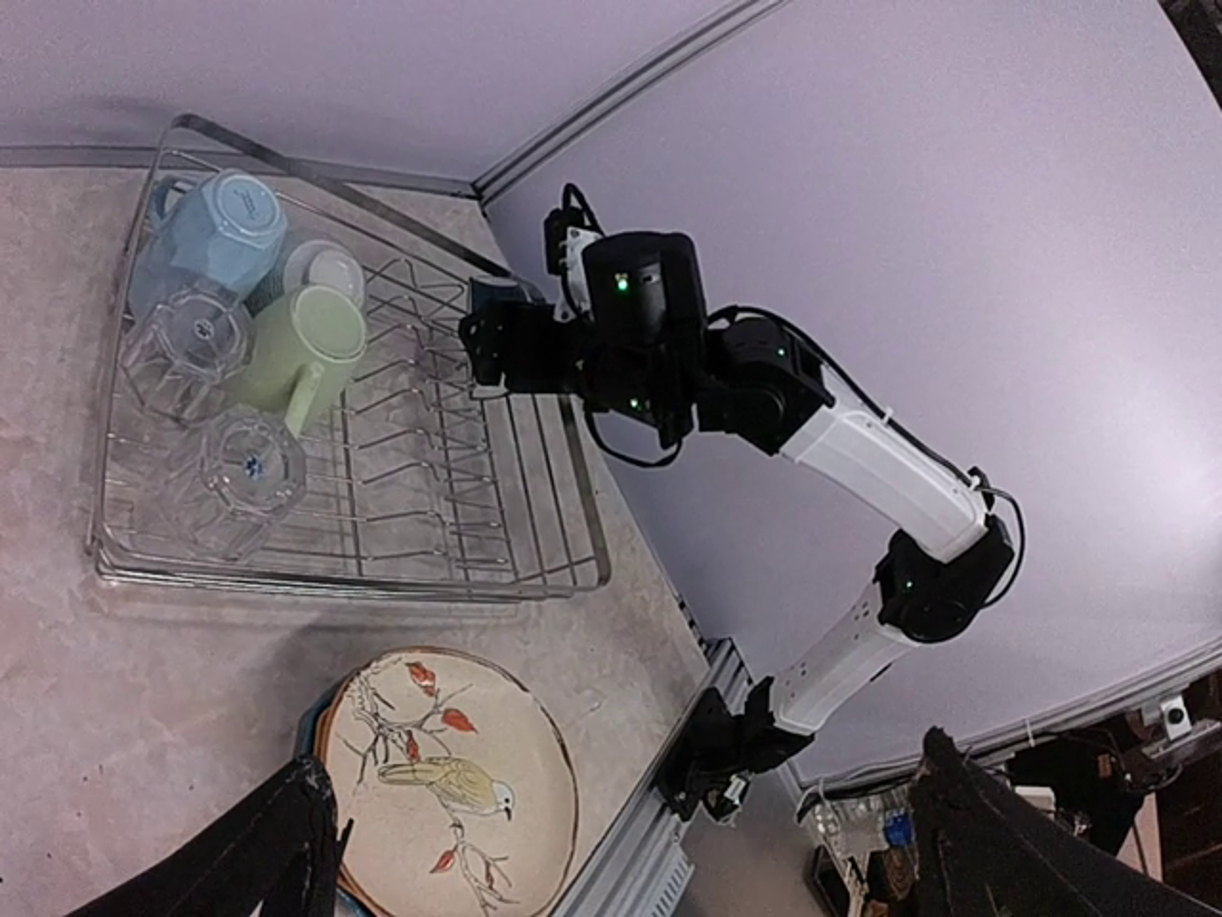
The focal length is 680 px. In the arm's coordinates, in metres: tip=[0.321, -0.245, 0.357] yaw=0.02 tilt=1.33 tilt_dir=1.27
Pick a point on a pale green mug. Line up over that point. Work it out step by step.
Pale green mug: at (312, 335)
Where the gripper would land: (111, 825)
Offset right in the image ≈ -0.013 m, ignoring height (the point only appears right of the landing spot because of the viewpoint)
Offset up in the image ≈ 0.273 m
Image right, in the arm's axes = (cos(yaw), sin(yaw)) = (cos(0.02), sin(0.02)) = (1.000, 0.020)
Image up, in the arm's axes = (-sin(yaw), cos(yaw)) = (-0.020, 1.000)
Move = offset right × image right + offset up × image up = -0.013 × (1.000, 0.020) + 0.273 × (-0.020, 1.000) = (-0.018, 0.273) m
New position = tip + move = (0.321, -0.245) + (-0.018, 0.273) = (0.303, 0.028) m
Distance to move = √((-0.018)² + 0.273²) = 0.274 m
Lined up already (within 0.02 m)? 0.274 ≥ 0.02, so no
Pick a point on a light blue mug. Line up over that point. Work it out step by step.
Light blue mug: at (218, 234)
Where the gripper would land: (111, 825)
Offset right in the image ≈ -0.094 m, ignoring height (the point only appears right of the landing spot because of the viewpoint)
Offset up in the image ≈ 0.289 m
Image right, in the arm's axes = (cos(yaw), sin(yaw)) = (cos(0.02), sin(0.02)) = (1.000, 0.020)
Image up, in the arm's axes = (-sin(yaw), cos(yaw)) = (-0.020, 1.000)
Move = offset right × image right + offset up × image up = -0.094 × (1.000, 0.020) + 0.289 × (-0.020, 1.000) = (-0.100, 0.287) m
New position = tip + move = (0.321, -0.245) + (-0.100, 0.287) = (0.221, 0.042) m
Distance to move = √((-0.100)² + 0.287²) = 0.304 m
Lined up already (within 0.02 m)? 0.304 ≥ 0.02, so no
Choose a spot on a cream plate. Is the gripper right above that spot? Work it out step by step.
Cream plate: at (447, 763)
Where the gripper would land: (111, 825)
Offset right in the image ≈ 0.194 m
Offset up in the image ≈ 0.095 m
Image right, in the arm's axes = (cos(yaw), sin(yaw)) = (cos(0.02), sin(0.02)) = (1.000, 0.020)
Image up, in the arm's axes = (-sin(yaw), cos(yaw)) = (-0.020, 1.000)
Move = offset right × image right + offset up × image up = 0.194 × (1.000, 0.020) + 0.095 × (-0.020, 1.000) = (0.192, 0.099) m
New position = tip + move = (0.321, -0.245) + (0.192, 0.099) = (0.513, -0.146) m
Distance to move = √(0.192² + 0.099²) = 0.216 m
Lined up (within 0.02 m)? 0.216 ≥ 0.02, so no
